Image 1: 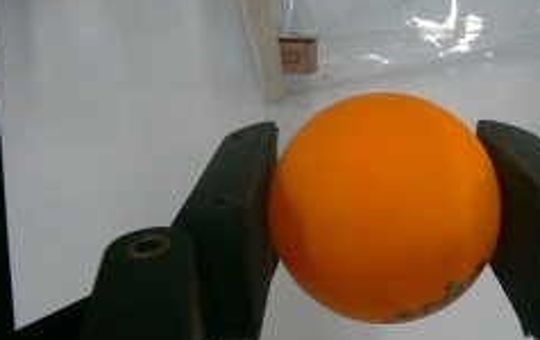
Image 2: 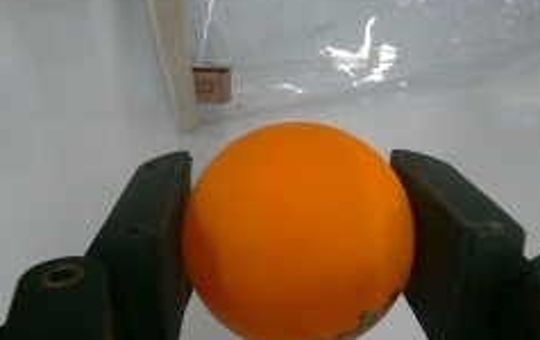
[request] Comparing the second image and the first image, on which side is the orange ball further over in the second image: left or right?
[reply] left
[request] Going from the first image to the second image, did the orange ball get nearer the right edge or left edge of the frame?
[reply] left edge
